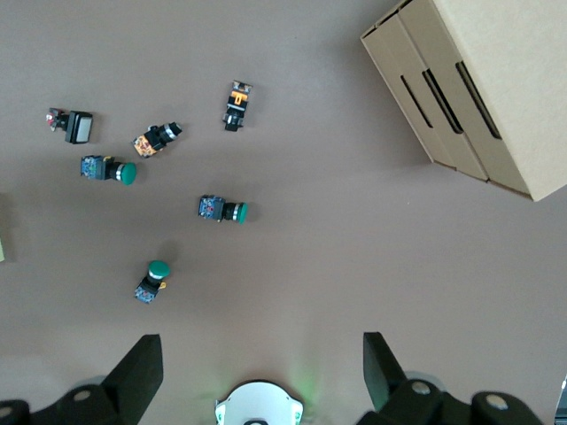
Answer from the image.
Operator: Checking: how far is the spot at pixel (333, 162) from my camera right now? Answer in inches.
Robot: Approx. 23.2 in
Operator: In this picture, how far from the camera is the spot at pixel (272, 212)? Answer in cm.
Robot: Approx. 61.3 cm
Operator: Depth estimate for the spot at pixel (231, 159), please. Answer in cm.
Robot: Approx. 58.2 cm
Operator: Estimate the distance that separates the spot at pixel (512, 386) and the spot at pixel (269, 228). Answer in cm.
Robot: Approx. 64.8 cm
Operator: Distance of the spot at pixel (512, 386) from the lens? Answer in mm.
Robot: Approx. 748 mm
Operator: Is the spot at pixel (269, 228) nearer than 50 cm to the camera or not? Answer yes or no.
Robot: No
